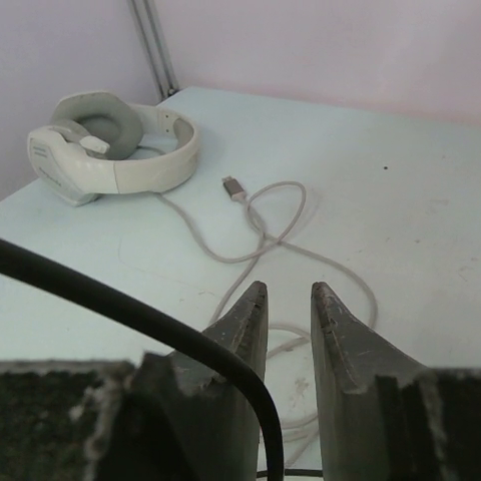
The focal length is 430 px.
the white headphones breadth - 20.4 cm.
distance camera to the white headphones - 49.1 cm.
